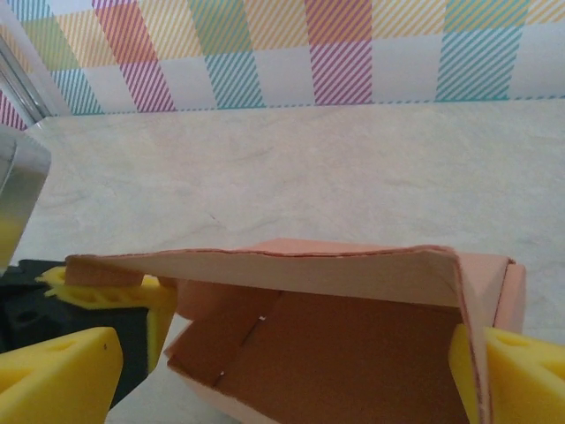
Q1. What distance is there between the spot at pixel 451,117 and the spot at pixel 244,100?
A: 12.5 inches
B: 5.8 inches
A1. A

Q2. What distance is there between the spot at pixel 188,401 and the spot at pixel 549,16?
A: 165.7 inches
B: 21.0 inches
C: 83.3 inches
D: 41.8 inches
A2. B

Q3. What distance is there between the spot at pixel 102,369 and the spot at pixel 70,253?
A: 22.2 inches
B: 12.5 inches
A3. B

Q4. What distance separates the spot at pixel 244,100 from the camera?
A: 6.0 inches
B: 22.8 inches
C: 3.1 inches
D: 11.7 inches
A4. B

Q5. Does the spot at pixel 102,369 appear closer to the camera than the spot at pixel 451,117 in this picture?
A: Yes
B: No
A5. A

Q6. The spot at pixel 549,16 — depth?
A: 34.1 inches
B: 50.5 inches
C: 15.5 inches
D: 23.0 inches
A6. C

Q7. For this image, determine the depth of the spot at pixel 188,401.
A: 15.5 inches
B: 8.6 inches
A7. B

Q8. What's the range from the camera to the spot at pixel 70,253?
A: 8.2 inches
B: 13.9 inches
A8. B

